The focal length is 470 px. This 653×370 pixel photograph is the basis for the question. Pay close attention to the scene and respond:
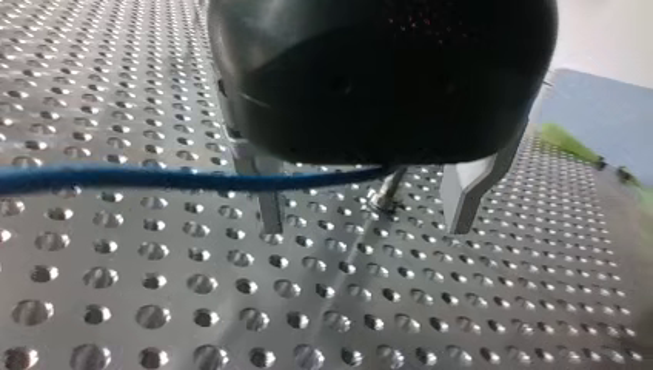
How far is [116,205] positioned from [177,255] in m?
0.031

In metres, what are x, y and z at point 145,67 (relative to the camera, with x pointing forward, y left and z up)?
(0.289, 0.114, 0.082)

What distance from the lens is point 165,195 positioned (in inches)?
7.05

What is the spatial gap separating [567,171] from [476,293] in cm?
32.9

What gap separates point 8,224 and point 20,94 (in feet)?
0.318

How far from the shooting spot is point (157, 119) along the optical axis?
0.232 metres

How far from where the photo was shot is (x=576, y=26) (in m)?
1.034

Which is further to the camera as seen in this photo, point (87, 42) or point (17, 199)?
point (87, 42)

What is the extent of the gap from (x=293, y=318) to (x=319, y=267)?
0.031 metres

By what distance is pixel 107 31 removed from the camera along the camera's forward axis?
1.056ft

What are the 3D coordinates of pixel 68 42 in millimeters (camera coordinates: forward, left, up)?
(277, 156, 93)

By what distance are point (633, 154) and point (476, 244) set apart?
575mm

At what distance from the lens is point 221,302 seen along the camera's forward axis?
14.1 centimetres

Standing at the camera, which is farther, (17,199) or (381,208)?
(381,208)

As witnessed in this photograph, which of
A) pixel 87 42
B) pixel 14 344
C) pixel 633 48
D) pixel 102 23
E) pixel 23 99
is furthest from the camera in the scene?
pixel 633 48

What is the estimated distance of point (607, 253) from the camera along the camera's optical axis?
304 mm

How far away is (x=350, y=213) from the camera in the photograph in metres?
0.222

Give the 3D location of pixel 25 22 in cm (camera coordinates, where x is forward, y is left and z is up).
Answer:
(28.1, 18.4, 10.7)

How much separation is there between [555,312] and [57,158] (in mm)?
216

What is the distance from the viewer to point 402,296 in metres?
0.178

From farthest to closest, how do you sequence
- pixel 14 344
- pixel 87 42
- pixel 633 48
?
pixel 633 48, pixel 87 42, pixel 14 344

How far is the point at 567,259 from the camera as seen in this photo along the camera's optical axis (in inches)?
10.80

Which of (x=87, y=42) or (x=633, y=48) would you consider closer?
(x=87, y=42)
